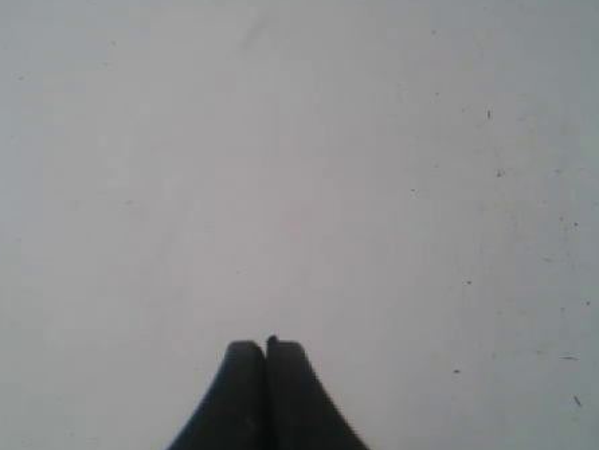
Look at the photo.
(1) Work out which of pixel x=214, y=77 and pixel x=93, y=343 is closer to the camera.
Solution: Pixel x=93, y=343
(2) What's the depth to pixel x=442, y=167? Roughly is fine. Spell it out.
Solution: Three hundred eighteen millimetres
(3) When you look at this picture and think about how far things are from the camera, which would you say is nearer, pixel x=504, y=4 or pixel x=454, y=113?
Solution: Pixel x=454, y=113
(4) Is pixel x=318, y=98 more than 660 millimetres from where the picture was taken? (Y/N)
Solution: N
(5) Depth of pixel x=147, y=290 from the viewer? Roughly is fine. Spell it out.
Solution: Two hundred eighty-one millimetres
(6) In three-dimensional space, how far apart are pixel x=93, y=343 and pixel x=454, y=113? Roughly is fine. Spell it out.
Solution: Two hundred ten millimetres
